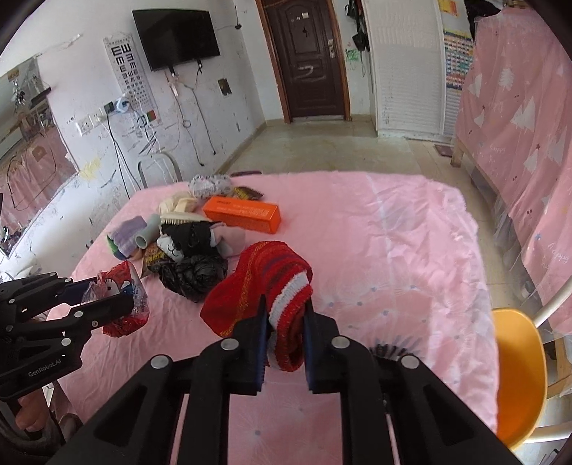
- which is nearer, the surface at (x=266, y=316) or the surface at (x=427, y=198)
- The surface at (x=266, y=316), it seems.
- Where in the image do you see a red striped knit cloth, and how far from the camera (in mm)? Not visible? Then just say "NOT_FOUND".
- (x=260, y=284), 121 mm
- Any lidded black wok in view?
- No
